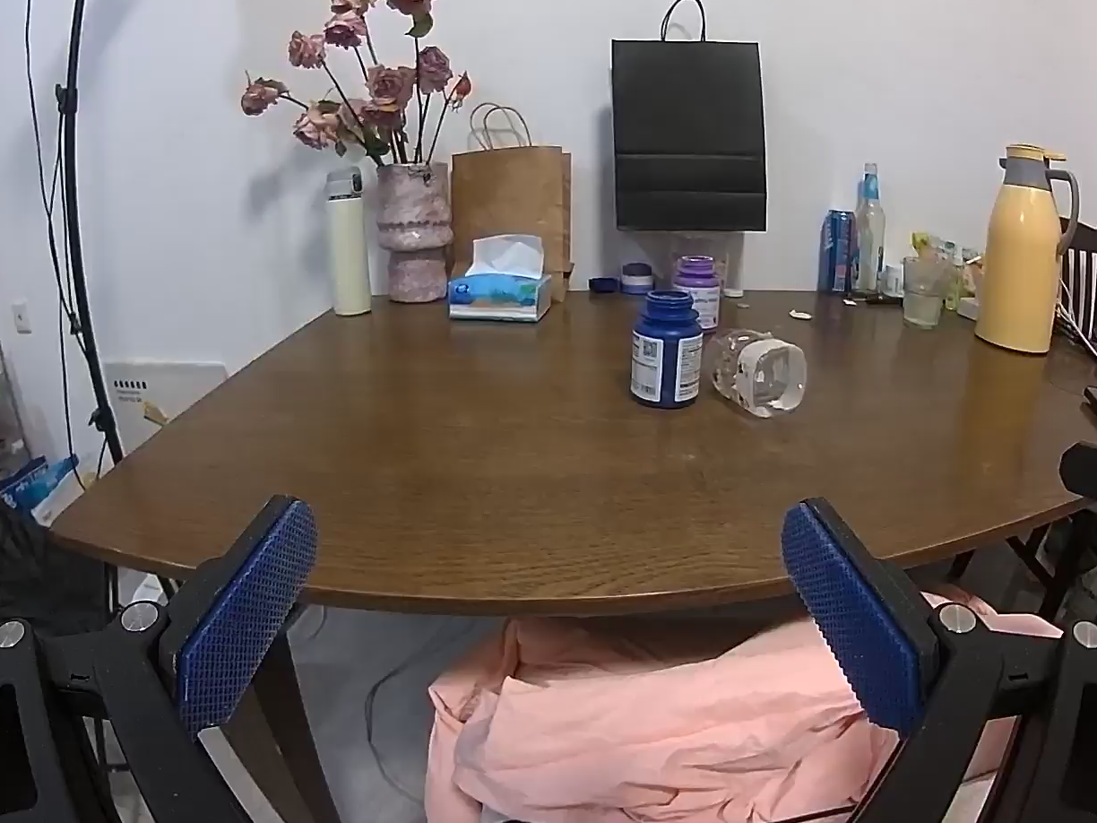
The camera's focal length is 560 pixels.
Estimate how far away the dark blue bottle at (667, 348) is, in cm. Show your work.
Physical size ≈ 6.4 cm
Edge pixels: (631, 345), (702, 351)
Size in the image = √((702 - 631)² + (351 - 345)²) = 71 px
Depth = focal length × physical size / size in the image = 560 × 6.4 / 71 = 50.5 cm
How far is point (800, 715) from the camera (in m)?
0.22
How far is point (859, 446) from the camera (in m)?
0.40
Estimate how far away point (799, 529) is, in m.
0.10
